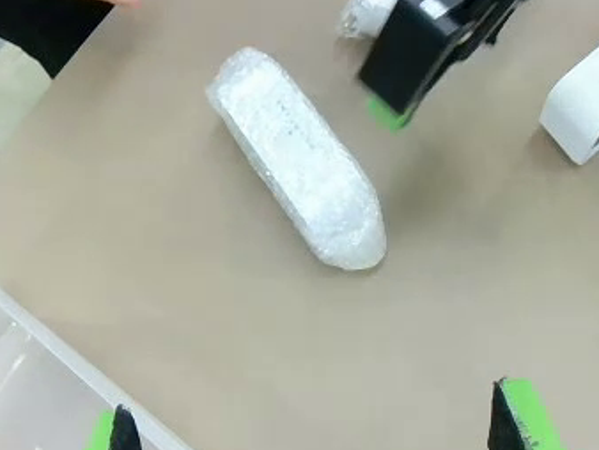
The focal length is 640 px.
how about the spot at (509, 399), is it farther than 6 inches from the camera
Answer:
nope
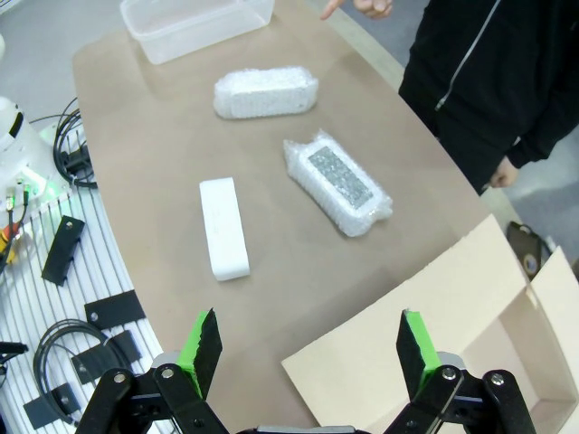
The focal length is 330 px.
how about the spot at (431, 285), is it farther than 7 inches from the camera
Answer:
yep
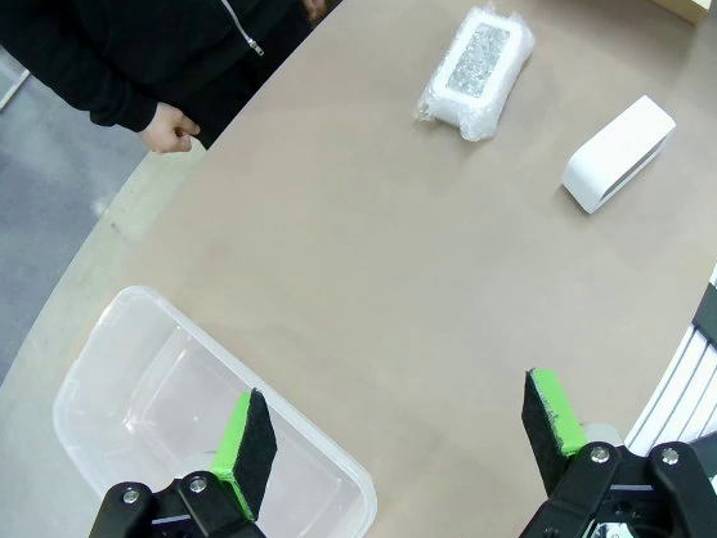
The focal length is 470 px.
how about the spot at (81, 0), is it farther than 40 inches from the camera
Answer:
nope
